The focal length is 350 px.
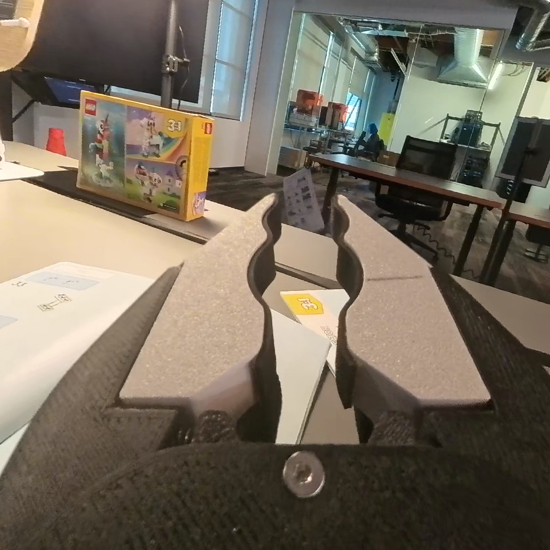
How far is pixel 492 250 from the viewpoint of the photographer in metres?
1.849

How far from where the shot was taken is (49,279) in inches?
11.81

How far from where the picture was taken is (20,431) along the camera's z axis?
7.12 inches

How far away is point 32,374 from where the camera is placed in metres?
0.205

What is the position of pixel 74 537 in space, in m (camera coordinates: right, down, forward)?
(-0.025, 0.032, 0.052)

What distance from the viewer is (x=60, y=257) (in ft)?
1.134

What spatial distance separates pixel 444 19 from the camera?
3713 mm

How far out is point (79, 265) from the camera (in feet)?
1.075

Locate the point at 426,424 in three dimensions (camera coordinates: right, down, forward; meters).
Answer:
(0.027, 0.025, 0.064)

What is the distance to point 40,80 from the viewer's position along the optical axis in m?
1.443

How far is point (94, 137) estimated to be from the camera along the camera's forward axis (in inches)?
19.95

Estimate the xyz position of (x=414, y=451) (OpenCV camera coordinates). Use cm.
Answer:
(2.1, 2.6, 5.5)
